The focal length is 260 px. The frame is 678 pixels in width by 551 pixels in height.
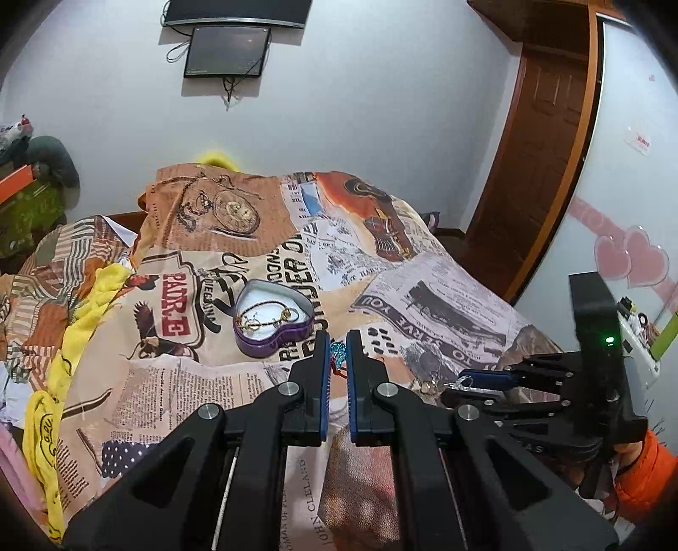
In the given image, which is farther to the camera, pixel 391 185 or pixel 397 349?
pixel 391 185

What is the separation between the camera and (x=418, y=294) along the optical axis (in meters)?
0.382

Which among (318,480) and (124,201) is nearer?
(318,480)

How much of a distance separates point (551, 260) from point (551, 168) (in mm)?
867

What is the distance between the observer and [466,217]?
7.031 ft

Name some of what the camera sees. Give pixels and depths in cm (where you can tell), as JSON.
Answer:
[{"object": "wooden door", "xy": [542, 148], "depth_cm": 130.5}, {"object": "gold ring", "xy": [427, 388]}, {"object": "yellow cloth", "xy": [76, 341]}, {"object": "open purple heart-shaped tin", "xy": [273, 322], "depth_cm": 28.8}]

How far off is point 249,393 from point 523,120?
7.660 feet

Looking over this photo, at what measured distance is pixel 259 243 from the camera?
1.868 feet

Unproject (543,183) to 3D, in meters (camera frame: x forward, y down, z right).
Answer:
(1.363, -0.640, 1.450)

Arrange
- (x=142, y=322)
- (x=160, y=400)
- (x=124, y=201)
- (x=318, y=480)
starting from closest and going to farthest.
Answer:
(x=318, y=480), (x=160, y=400), (x=142, y=322), (x=124, y=201)

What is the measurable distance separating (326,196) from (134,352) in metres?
0.677

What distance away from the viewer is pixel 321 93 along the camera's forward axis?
3.839 feet

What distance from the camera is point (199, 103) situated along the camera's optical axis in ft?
3.157

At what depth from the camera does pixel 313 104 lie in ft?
3.920

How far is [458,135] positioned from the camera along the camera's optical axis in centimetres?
162.1

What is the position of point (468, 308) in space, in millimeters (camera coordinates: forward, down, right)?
(382, 57, 207)

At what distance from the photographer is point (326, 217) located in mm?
593

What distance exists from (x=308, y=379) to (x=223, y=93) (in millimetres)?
1420
